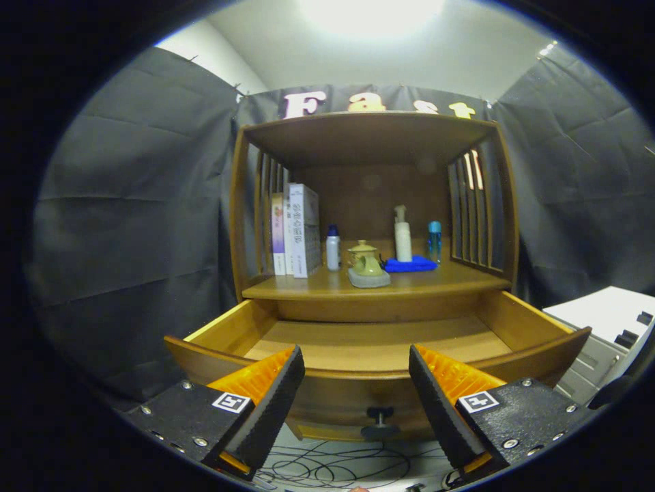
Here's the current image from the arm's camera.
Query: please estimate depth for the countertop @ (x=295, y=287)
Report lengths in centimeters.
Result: 43.8 centimeters
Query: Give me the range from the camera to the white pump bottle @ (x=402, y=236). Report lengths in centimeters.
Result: 59.6 centimeters
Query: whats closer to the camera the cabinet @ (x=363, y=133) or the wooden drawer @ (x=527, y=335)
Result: The wooden drawer
